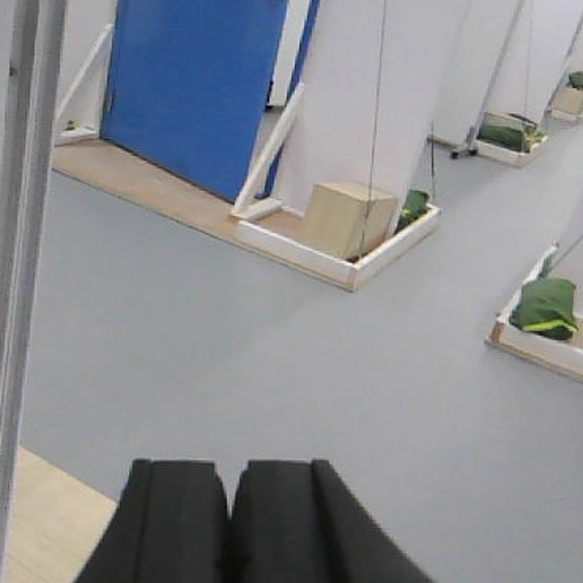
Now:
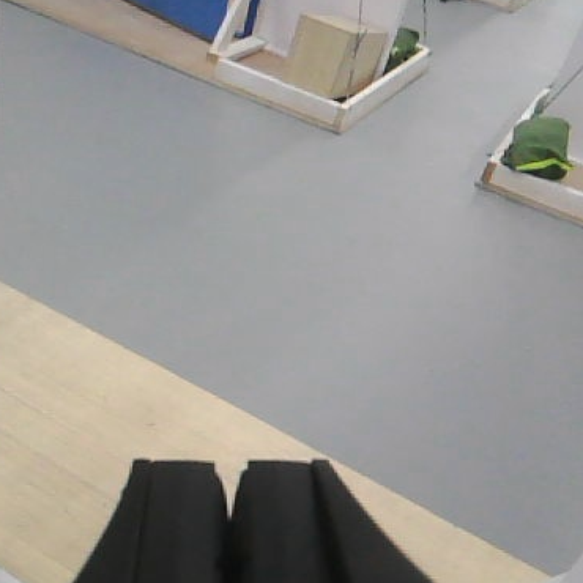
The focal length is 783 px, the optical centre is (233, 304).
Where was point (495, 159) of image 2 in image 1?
[503, 319]
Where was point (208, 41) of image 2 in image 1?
[230, 203]
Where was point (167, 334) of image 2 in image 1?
hidden
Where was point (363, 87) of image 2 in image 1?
[374, 247]
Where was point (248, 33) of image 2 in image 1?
[267, 195]
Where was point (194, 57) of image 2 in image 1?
[217, 218]
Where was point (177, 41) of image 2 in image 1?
[201, 203]
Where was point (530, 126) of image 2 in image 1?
[536, 288]
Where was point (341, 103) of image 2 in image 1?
[353, 263]
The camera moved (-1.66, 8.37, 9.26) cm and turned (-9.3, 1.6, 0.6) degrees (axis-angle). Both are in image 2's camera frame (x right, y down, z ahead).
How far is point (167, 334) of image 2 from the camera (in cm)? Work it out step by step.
Same point in image 1: hidden, so can't triangulate
Estimated depth ≈ 165.4 cm
